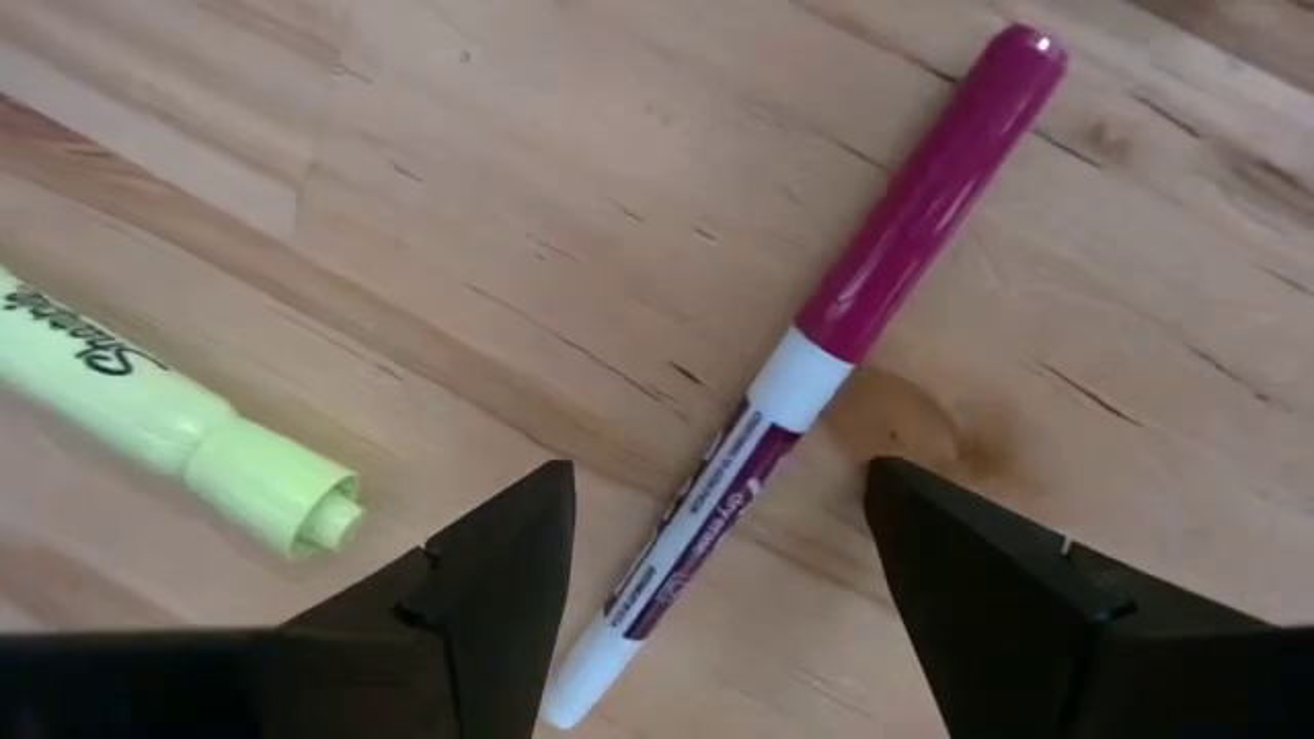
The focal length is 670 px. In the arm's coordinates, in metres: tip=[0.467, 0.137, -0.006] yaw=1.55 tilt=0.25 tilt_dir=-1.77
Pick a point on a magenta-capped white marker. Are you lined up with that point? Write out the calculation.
Magenta-capped white marker: at (822, 374)
Where the gripper would land: (734, 482)
Error right in the picture ≈ 0.013 m
Error up in the picture ≈ 0.023 m
Picture right, in the arm's axes = (cos(yaw), sin(yaw)) = (cos(1.55), sin(1.55)) = (0.021, 1.000)
Picture up, in the arm's axes = (-sin(yaw), cos(yaw)) = (-1.000, 0.021)
Move = error right × picture right + error up × picture up = 0.013 × (0.021, 1.000) + 0.023 × (-1.000, 0.021) = (-0.023, 0.013) m
Goal = tip + move = (0.467, 0.137) + (-0.023, 0.013) = (0.444, 0.150) m
Distance to move = √((-0.023)² + 0.013²) = 0.026 m
Lined up (within 0.02 m)? 0.026 ≥ 0.02, so no
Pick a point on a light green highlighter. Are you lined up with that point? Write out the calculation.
Light green highlighter: at (175, 419)
Where the gripper would land: (734, 482)
Error right in the picture ≈ -0.092 m
Error up in the picture ≈ 0.009 m
Picture right, in the arm's axes = (cos(yaw), sin(yaw)) = (cos(1.55), sin(1.55)) = (0.021, 1.000)
Picture up, in the arm's axes = (-sin(yaw), cos(yaw)) = (-1.000, 0.021)
Move = error right × picture right + error up × picture up = -0.092 × (0.021, 1.000) + 0.009 × (-1.000, 0.021) = (-0.011, -0.092) m
Goal = tip + move = (0.467, 0.137) + (-0.011, -0.092) = (0.456, 0.045) m
Distance to move = √((-0.011)² + (-0.092)²) = 0.093 m
Lined up (within 0.02 m)? 0.093 ≥ 0.02, so no
